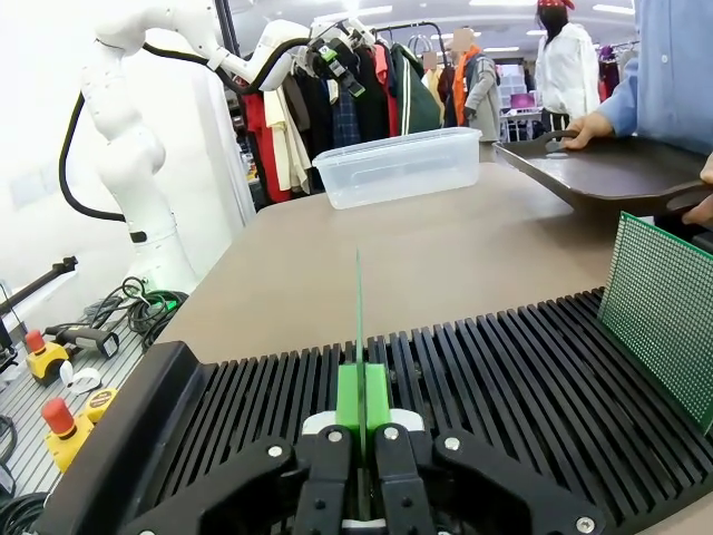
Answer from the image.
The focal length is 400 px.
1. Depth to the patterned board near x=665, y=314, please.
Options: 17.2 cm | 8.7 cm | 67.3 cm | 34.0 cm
17.2 cm
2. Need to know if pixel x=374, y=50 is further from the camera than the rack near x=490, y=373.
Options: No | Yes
Yes
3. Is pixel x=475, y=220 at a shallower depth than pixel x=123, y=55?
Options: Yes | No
Yes
